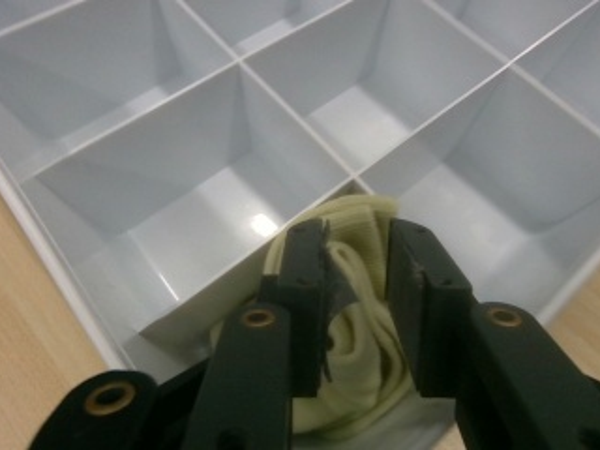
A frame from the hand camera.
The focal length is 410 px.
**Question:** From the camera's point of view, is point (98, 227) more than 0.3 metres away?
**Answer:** no

